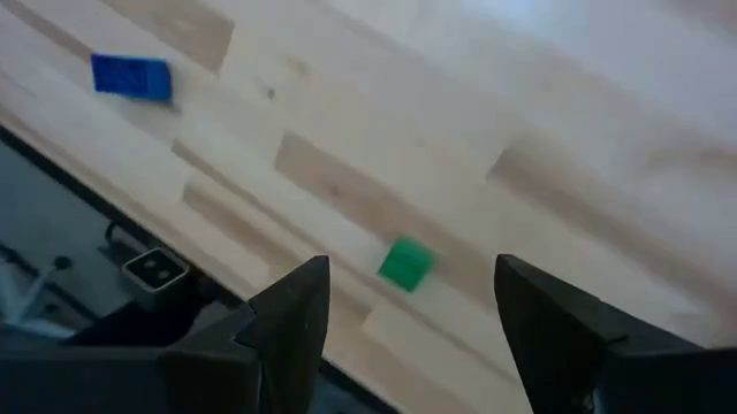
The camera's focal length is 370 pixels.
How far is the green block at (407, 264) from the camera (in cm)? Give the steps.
Physical size ≈ 3.6 cm
Opposite edges: (396, 283), (420, 243)
Size in pixels = √((420 − 396)² + (283 − 243)²) = 47 px
Depth = focal length × physical size / size in pixels = 370 × 3.6 / 47 = 28.3 cm
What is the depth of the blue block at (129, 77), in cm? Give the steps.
Physical size ≈ 7.1 cm
Opposite edges: (93, 74), (171, 81)
Size in pixels = √((171 − 93)² + (81 − 74)²) = 78 px
Depth = focal length × physical size / size in pixels = 370 × 7.1 / 78 = 33.7 cm
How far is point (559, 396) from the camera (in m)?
0.07
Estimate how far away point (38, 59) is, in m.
0.38
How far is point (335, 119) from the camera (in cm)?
29.4
